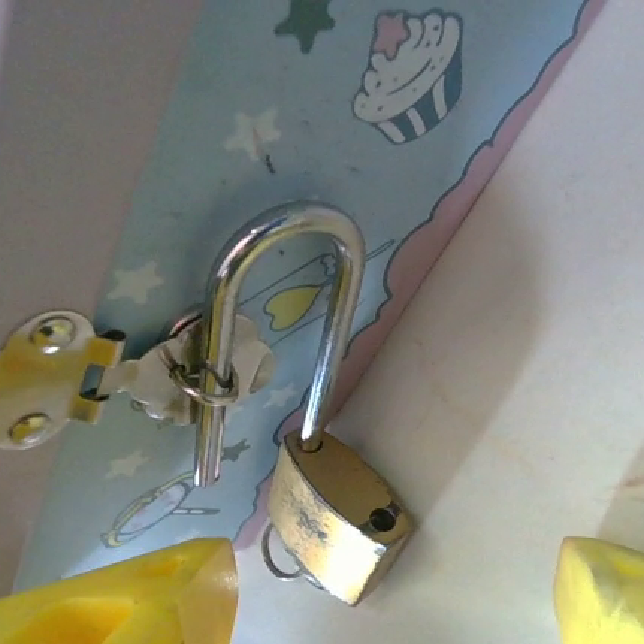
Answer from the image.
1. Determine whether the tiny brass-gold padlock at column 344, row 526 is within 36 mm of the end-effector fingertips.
yes
